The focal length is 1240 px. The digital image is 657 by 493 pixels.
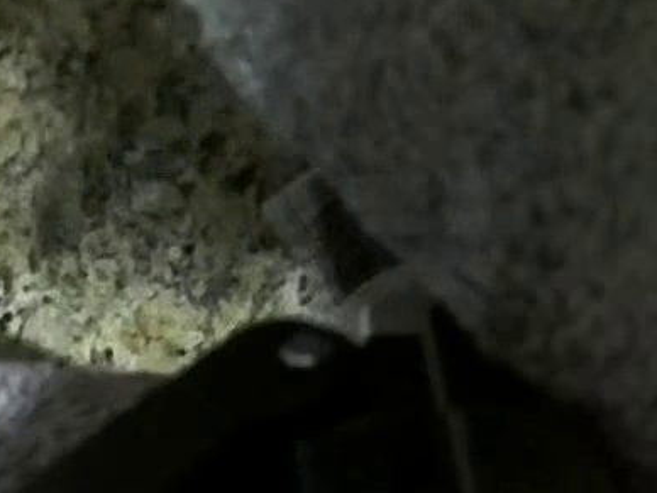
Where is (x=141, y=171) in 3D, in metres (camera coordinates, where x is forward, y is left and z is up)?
(0.383, 0.058, 0.023)

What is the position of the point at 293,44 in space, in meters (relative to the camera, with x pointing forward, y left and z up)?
(0.107, 0.003, 0.018)

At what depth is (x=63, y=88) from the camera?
36.7cm

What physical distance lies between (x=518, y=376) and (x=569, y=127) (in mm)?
23

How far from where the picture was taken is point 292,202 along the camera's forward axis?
1.291ft

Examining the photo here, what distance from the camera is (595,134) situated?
0.341ft

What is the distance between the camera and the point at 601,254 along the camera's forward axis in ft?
0.348

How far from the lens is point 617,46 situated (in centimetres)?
10.3

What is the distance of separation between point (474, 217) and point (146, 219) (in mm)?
290

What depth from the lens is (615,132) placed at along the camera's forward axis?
0.104 m

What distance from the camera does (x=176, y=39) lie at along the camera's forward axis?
368mm

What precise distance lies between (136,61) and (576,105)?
0.279 metres

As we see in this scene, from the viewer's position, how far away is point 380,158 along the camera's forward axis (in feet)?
0.358

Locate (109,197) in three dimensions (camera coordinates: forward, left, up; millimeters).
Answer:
(384, 68, 16)

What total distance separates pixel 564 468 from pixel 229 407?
0.103ft

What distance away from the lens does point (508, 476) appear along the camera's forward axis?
97 mm

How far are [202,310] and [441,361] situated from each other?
291mm
